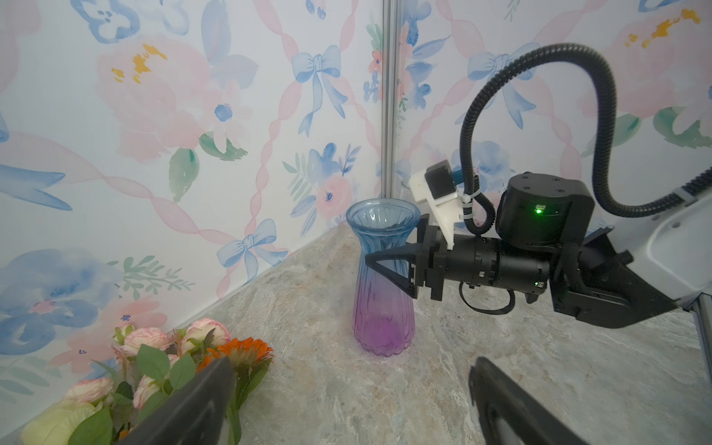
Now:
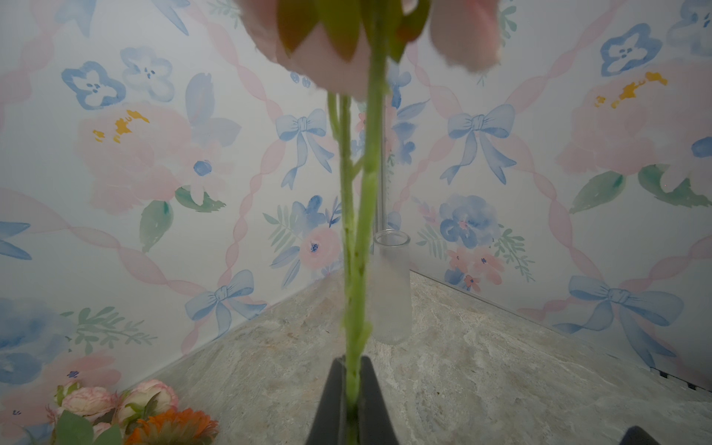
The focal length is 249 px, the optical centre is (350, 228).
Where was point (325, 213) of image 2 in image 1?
[339, 162]
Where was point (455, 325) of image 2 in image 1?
hidden
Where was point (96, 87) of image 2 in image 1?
[108, 15]
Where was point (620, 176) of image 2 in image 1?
[636, 119]
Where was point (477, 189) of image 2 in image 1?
[493, 134]
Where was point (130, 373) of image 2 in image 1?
[175, 316]
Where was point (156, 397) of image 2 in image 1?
[212, 332]
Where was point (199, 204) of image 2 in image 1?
[223, 152]
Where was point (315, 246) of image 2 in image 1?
[329, 195]
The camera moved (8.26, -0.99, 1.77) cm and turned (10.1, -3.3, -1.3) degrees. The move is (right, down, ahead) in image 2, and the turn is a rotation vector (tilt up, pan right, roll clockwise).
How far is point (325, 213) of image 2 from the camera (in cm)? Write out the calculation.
In image 1: (339, 162)
Lens distortion: small
With the camera's turn undone = (339, 162) rotated by (-10.1, 3.3, 1.3) degrees = (354, 207)
Shift in x = 354 - 325 = 29 px
Pixels from centre = 354 - 350 = 4 px
Depth = (focal length * move right - pixels from centre * move ahead) / shift = (249 * 8.26 - 4 * 1.77) / 29 = (2056.74 - 7.08) / 29 = 2049.66 / 29 = 70.7 cm
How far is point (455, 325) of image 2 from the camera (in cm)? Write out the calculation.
In image 1: hidden, so can't triangulate
Depth by eye ~ 52.8 cm
